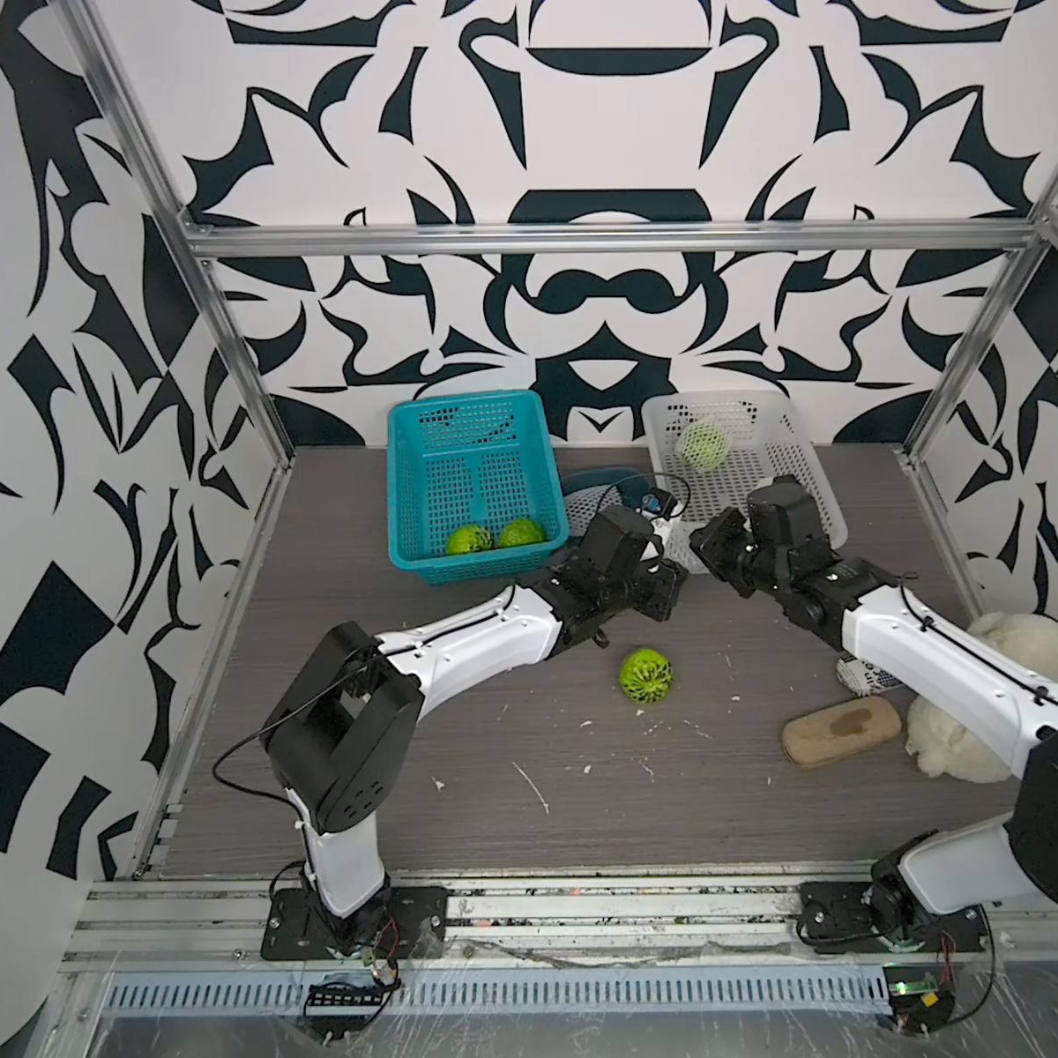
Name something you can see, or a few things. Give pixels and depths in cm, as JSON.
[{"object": "green custard apple sleeved", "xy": [703, 447], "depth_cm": 113.1}, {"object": "white foam net sleeve", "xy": [703, 444], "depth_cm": 112.8}, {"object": "green custard apple", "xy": [645, 677], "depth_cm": 88.0}, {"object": "teal perforated plastic basket", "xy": [456, 461], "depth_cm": 120.1}, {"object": "tan sponge block", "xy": [810, 737], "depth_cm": 86.1}]
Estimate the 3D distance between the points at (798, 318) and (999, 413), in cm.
34.4
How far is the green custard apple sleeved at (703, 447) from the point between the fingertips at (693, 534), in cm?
30.6
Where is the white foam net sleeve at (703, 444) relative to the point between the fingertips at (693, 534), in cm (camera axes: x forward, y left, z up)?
26.1, -6.3, 14.5
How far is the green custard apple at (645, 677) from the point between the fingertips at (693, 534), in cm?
19.8
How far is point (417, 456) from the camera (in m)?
1.190
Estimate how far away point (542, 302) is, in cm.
104.7
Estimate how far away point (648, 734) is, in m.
0.900
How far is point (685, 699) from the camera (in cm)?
93.2
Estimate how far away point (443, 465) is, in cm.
119.9
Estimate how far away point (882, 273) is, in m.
1.016
